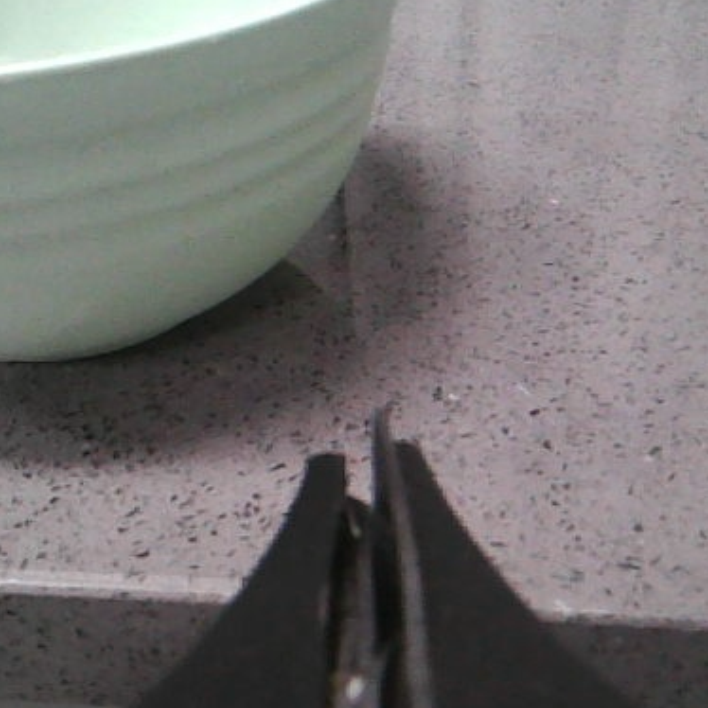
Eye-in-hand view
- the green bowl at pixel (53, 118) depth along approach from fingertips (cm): 6.2
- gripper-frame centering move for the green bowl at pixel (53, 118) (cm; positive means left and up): (+5.5, +3.8)
